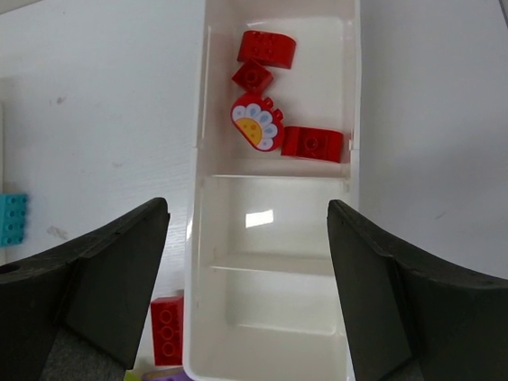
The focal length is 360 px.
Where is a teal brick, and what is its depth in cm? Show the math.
Pixel: (5, 218)
Opposite edges: (4, 247), (10, 194)
Size in pixels = sqrt((10 - 4)^2 + (247 - 194)^2) = 53 px
Actual size: about 6.3 cm
Distance from the camera = focal length * actual size / size in pixels = 360 * 6.3 / 53 = 42.8 cm
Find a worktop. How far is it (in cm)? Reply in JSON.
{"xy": [98, 111], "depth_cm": 44.1}
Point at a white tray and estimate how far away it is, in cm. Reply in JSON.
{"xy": [200, 83], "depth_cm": 32.2}
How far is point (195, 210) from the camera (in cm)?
31.2
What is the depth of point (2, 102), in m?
0.470
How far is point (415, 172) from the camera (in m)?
0.366
